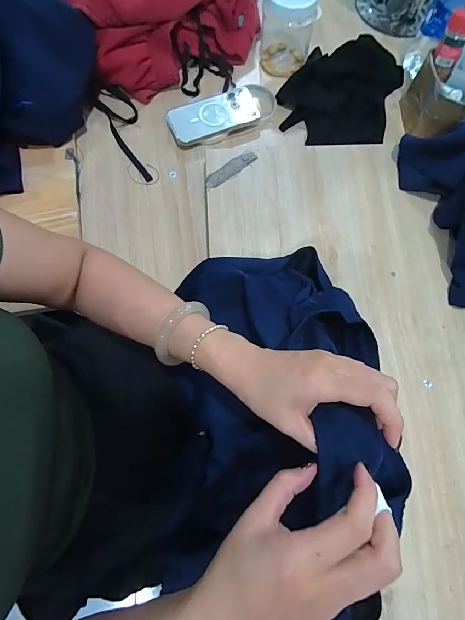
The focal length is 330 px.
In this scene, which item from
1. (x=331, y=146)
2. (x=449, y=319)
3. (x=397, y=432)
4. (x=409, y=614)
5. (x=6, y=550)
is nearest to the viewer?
(x=397, y=432)

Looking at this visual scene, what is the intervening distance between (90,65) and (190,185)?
25.7 centimetres

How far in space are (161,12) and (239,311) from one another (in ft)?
1.737

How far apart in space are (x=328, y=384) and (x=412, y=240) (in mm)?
386

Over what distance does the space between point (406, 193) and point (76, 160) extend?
568 mm

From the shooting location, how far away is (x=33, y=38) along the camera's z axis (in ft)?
1.688

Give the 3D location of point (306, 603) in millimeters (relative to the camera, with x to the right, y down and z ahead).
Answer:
(44, 172, 190)

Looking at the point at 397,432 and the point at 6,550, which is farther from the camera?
the point at 6,550

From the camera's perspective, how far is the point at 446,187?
0.486 metres

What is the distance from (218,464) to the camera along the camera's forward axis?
41.9 centimetres

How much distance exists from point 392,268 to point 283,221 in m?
0.187

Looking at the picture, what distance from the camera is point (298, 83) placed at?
617mm

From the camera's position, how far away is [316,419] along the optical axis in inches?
9.96

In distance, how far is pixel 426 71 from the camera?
1.843 ft

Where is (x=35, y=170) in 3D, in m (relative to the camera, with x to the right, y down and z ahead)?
(-0.332, -0.236, 0.576)

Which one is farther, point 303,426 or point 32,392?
point 32,392

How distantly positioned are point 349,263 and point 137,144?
435mm

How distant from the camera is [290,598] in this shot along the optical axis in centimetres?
19.3

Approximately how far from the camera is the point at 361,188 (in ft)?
1.712

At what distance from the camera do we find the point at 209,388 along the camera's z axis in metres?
0.449

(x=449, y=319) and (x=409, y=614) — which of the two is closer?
(x=409, y=614)

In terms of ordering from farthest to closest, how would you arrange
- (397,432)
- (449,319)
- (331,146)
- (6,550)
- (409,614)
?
(331,146)
(449,319)
(409,614)
(6,550)
(397,432)

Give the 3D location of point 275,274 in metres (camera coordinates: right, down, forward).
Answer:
(0.063, -0.052, 0.466)
